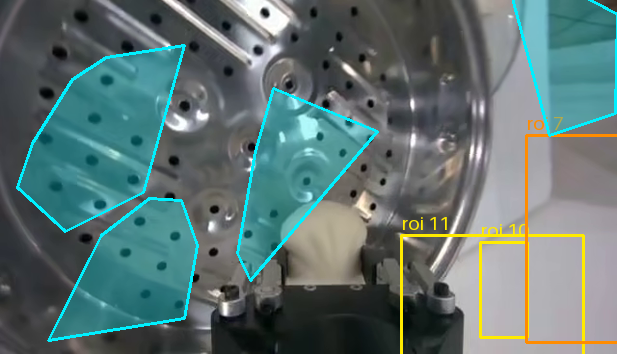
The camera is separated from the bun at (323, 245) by 21.9 cm.
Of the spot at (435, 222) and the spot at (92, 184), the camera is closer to the spot at (92, 184).
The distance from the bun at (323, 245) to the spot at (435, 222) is 9.4 cm.
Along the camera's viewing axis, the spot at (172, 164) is 20.8 cm out.
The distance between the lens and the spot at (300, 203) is 24.8 cm.
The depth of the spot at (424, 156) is 25.9 cm.
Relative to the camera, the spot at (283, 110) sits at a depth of 22.8 cm.
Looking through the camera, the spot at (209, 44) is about 20.0 cm away.
